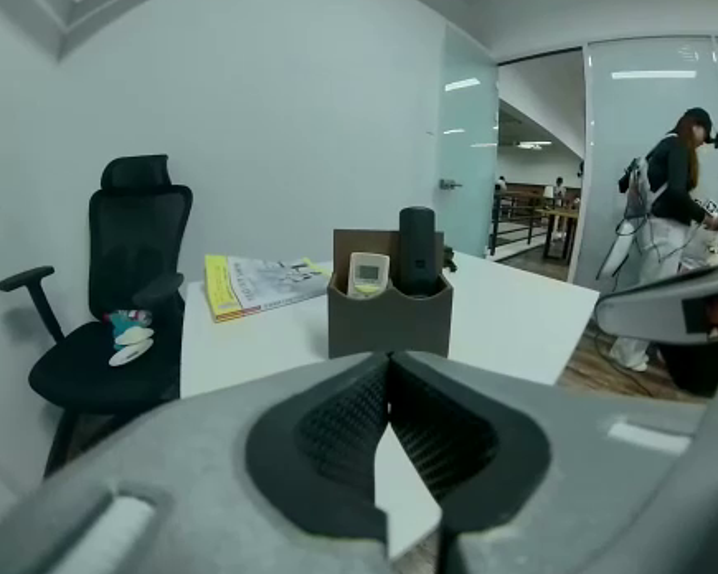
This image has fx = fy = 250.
The estimated depth of the surface at (532,244) from the camera is 3691 mm.
The estimated depth of the surface at (385,117) from the camera is 1344 mm.
The estimated depth of the surface at (296,307) from the camera is 462 mm.
The estimated depth of the surface at (352,274) from the camera is 329 mm.
